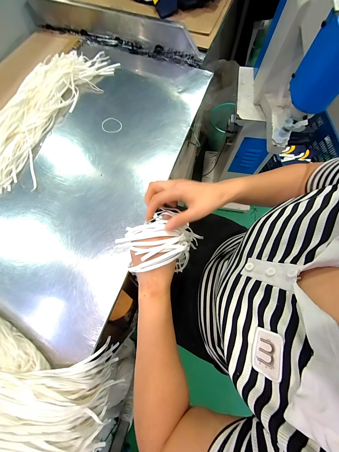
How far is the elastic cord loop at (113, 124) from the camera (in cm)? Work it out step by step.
Opposite edges: (101, 125), (122, 125)
Physical span ≈ 6.3 cm
Span in the image = 122 − 101 = 21 px
Focal length ≈ 180 px
Depth = focal length × physical span ÷ span in the image = 180 × 6.3 ÷ 21 = 54.0 cm
